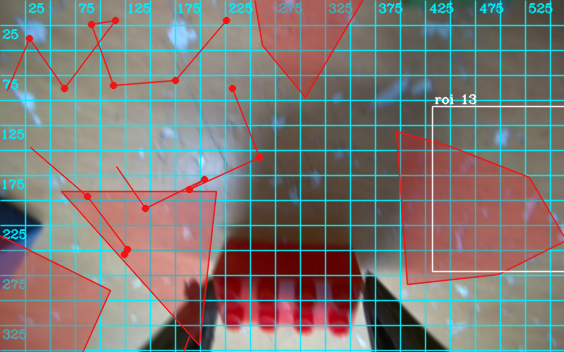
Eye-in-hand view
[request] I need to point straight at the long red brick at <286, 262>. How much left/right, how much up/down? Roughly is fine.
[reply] 0 millimeters to the right, then 15 millimeters up
